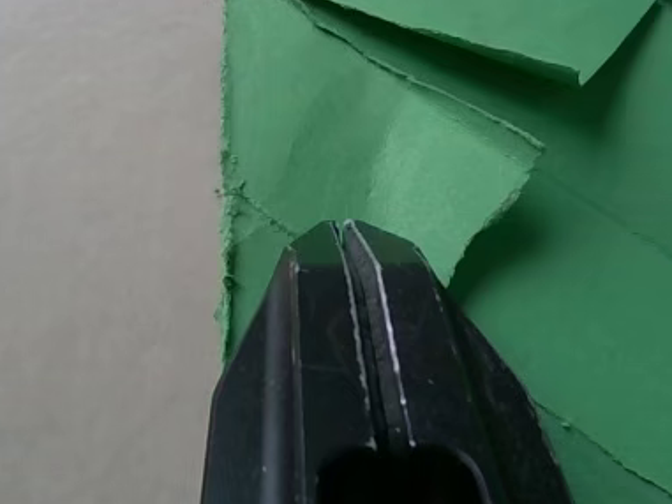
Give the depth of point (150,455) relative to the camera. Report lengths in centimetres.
9.2 centimetres.
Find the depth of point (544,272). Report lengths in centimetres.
10.2 centimetres.
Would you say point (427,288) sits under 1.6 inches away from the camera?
No.
